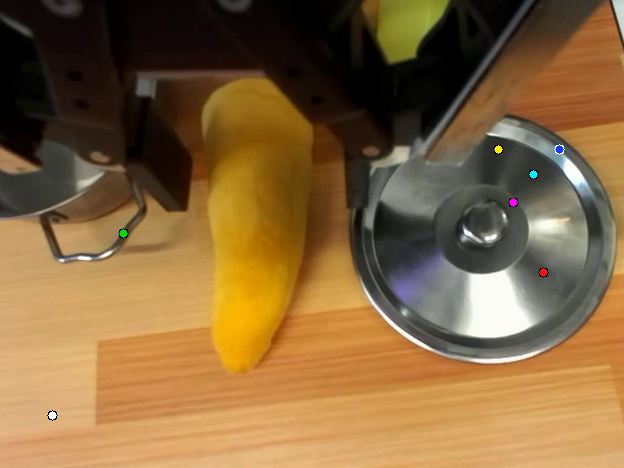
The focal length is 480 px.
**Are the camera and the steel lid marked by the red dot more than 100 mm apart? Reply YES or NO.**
YES.

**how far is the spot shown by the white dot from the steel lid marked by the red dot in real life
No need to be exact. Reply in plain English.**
198 mm

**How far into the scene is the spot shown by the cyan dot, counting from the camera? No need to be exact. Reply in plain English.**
It's roughly 186 mm from the lens.

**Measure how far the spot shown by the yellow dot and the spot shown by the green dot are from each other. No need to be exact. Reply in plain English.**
157 mm

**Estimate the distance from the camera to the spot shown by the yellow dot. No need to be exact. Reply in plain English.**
Its depth is about 191 mm.

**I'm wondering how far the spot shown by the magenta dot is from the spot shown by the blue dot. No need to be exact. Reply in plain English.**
My estimate is 29 mm.

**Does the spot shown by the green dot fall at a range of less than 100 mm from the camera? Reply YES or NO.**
NO.

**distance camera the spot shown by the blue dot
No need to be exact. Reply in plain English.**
Its depth is about 186 mm.

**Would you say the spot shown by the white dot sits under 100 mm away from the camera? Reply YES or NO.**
NO.

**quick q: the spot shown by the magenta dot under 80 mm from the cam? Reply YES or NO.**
NO.

